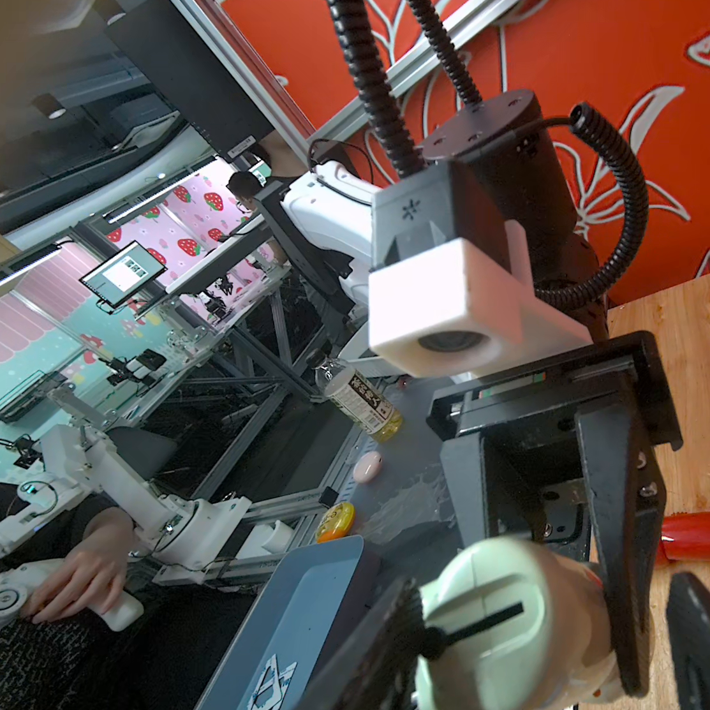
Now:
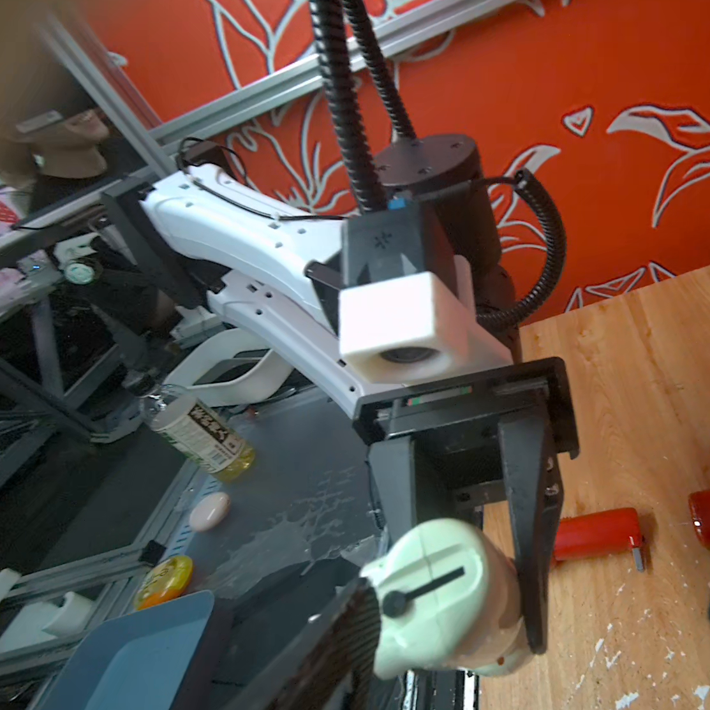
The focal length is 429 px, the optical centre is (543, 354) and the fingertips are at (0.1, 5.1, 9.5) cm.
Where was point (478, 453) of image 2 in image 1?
[559, 448]
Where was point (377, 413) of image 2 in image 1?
[450, 408]
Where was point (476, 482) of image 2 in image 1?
[564, 479]
